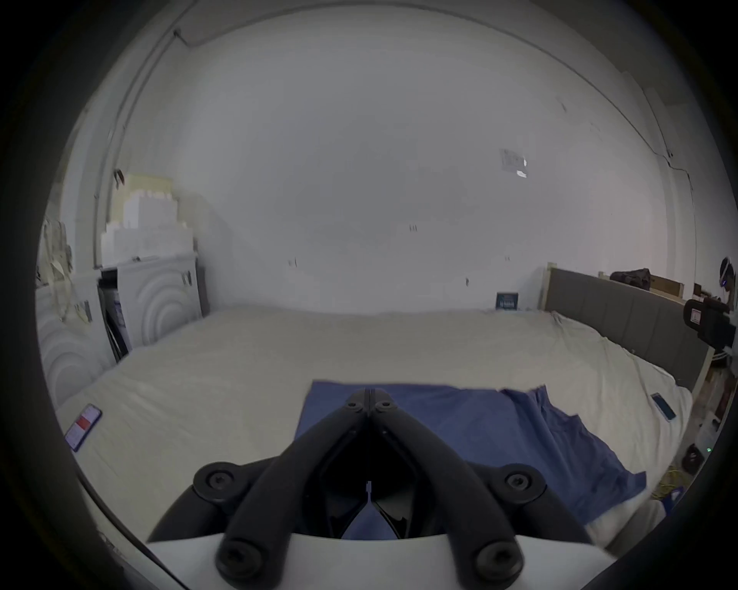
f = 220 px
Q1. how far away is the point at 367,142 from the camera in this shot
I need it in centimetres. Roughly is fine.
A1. It's roughly 99 centimetres from the lens.

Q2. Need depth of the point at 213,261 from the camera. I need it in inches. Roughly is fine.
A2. About 44 inches from the camera.

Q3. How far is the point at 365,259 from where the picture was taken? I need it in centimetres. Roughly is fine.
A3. Looks like 113 centimetres.

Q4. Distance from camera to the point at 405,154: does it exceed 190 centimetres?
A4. no

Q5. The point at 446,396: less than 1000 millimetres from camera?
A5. yes

